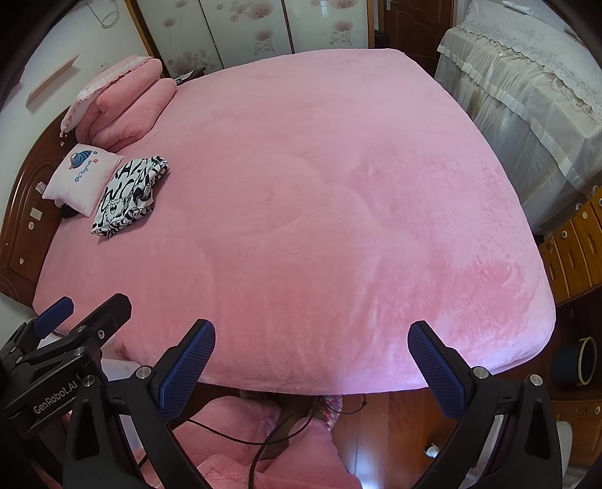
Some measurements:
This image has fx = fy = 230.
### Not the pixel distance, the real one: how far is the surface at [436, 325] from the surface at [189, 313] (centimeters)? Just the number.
47.8

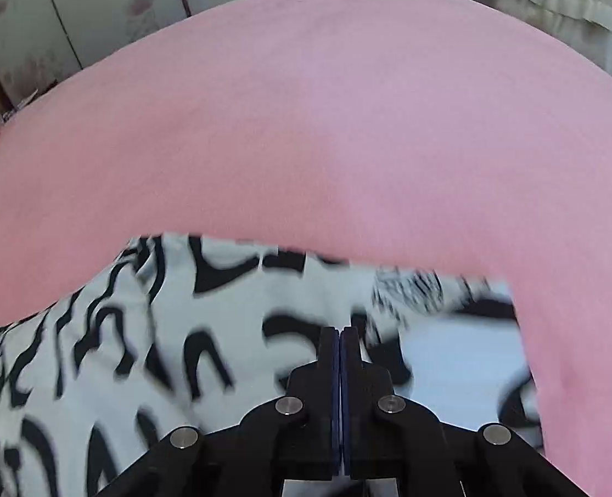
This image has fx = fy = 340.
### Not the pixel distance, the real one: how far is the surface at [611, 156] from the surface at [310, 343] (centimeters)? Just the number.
27.3

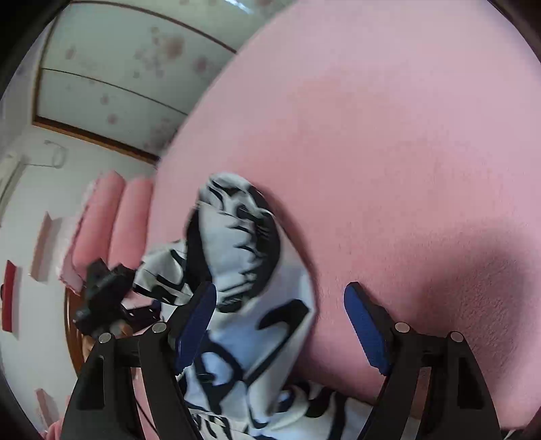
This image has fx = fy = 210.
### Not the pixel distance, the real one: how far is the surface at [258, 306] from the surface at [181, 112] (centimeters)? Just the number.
194.8

